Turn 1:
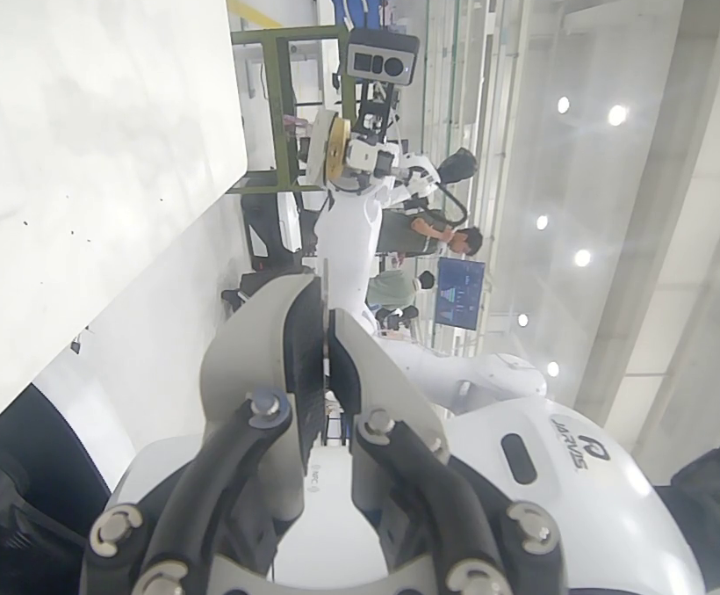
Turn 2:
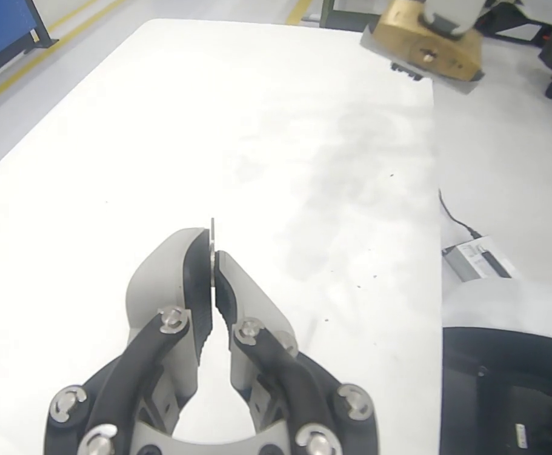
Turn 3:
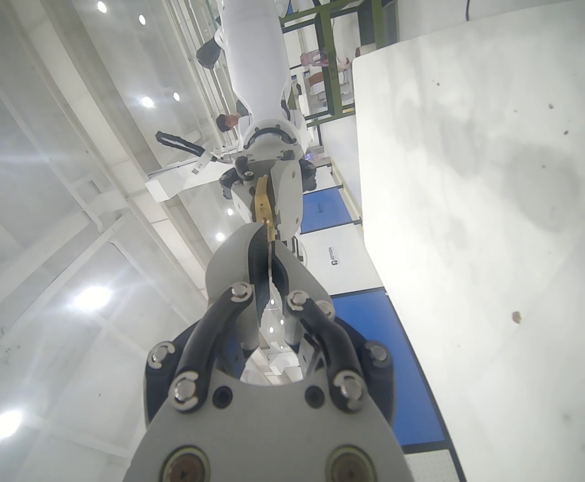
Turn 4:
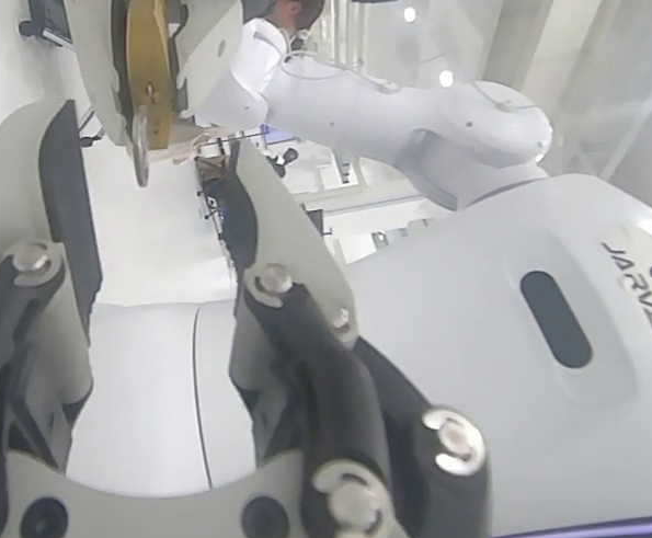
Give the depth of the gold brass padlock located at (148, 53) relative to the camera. 127 millimeters from the camera.
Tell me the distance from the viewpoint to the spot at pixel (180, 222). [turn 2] 320 millimeters or so.
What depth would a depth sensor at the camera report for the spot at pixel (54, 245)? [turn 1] Its depth is about 309 millimeters.
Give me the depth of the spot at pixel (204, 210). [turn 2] The spot at pixel (204, 210) sits about 335 millimeters away.
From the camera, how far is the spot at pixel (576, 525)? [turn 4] Close to 411 millimeters.
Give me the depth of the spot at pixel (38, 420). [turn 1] The spot at pixel (38, 420) sits about 616 millimeters away.
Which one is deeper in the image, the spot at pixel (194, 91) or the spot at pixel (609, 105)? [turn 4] The farther one is the spot at pixel (609, 105).
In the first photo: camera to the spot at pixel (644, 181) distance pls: It's about 4304 millimeters away.
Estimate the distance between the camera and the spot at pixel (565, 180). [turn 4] It's roughly 495 millimeters from the lens.
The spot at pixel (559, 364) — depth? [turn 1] 5588 millimeters from the camera.
